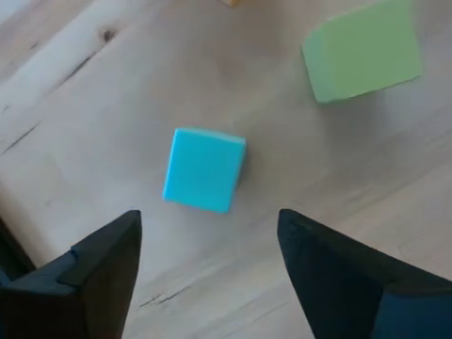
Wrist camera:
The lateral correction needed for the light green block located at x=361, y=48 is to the right.
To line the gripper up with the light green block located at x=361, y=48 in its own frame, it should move 2.0 in right and 2.4 in up.
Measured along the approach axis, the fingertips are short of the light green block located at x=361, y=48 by 0.8 in.
